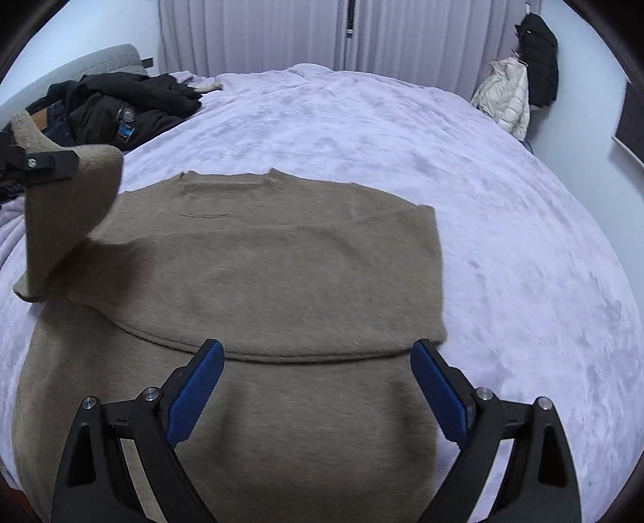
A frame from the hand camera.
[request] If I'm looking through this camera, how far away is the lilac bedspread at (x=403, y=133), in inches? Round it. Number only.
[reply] 16
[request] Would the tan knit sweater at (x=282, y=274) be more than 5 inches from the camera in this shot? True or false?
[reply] true
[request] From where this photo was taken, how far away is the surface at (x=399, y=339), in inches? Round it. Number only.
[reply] 6
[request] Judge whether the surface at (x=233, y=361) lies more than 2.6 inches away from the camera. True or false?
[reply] true
